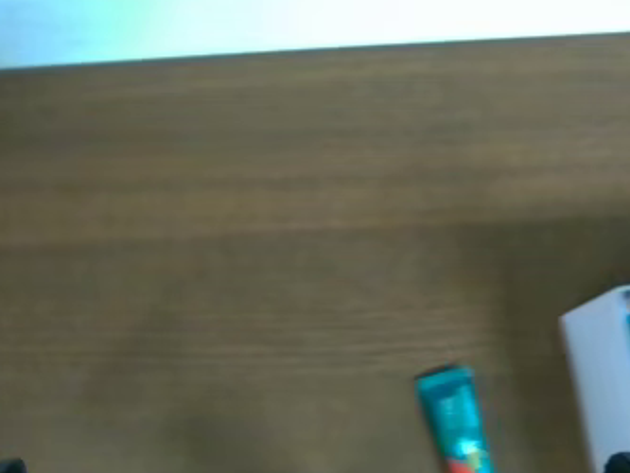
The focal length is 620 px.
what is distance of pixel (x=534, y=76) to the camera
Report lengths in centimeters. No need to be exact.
About 47 centimeters.
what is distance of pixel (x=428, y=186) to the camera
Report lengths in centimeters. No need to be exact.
About 45 centimeters.
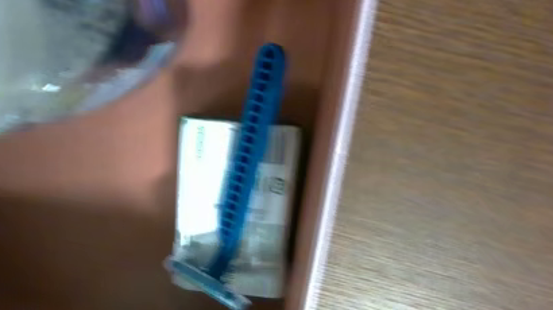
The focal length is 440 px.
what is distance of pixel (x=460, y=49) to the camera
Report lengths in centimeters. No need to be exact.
About 22 centimeters.
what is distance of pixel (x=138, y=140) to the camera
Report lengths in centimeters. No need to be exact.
About 22 centimeters.
